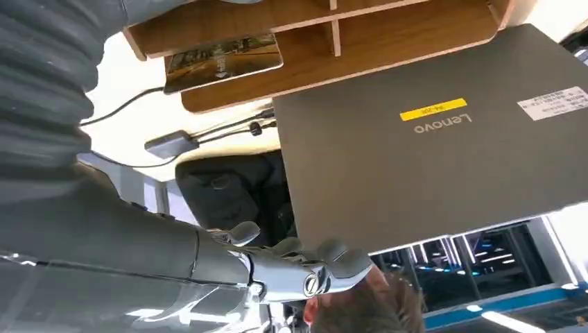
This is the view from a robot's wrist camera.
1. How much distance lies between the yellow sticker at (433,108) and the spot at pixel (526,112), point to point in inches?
3.8 inches
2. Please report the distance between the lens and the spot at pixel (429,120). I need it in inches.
13.7 inches
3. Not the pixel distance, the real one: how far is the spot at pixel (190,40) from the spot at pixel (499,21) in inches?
7.3 inches
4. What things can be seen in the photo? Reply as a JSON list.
["laptop", "yellow sticker", "white label", "wooden shelf", "cables", "black chair", "robot hand", "person's hair", "windows"]
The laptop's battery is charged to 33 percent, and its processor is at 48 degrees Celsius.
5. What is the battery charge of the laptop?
33 percent
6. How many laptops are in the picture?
There is one laptop.
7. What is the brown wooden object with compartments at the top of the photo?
It is a wooden shelf unit.
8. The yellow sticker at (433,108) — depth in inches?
14.0 inches
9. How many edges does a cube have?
A cube has twelve edges.
